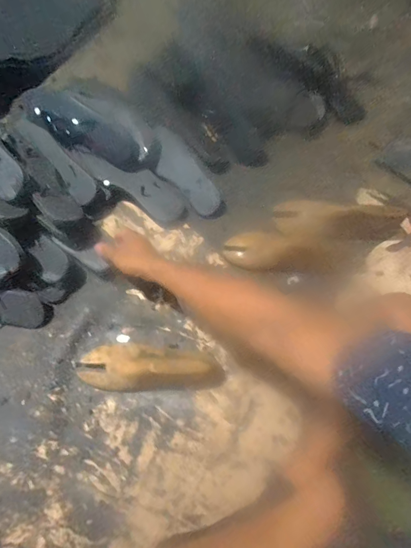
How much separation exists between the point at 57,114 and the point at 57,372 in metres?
0.515

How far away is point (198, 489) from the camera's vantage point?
51.1 centimetres

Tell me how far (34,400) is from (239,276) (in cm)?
43.4

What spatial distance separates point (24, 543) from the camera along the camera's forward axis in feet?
1.598

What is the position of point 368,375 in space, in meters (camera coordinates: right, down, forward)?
(0.128, 0.080, 0.249)

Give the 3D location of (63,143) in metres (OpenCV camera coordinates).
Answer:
(-0.291, -0.268, 0.648)

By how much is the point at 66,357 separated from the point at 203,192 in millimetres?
421

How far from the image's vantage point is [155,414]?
55.1 cm

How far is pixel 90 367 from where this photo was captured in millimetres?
559

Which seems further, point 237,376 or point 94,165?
point 94,165

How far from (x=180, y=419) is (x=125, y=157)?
0.512 m

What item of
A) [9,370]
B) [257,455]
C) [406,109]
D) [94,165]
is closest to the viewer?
[257,455]

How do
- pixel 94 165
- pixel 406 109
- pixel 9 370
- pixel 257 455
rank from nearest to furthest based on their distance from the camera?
pixel 257 455 < pixel 9 370 < pixel 94 165 < pixel 406 109

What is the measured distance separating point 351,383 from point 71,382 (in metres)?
0.492

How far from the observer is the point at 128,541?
0.488 meters

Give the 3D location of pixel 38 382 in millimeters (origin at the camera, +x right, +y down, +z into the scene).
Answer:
(-300, 195, 568)

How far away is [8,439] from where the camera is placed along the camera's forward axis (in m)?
0.538

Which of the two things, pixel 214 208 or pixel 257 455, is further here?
pixel 214 208

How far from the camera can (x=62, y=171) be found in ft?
2.084

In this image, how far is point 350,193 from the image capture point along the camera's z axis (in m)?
0.686

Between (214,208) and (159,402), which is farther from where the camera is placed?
(214,208)

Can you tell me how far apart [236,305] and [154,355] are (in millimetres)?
217

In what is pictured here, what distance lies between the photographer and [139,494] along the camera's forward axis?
0.511 meters
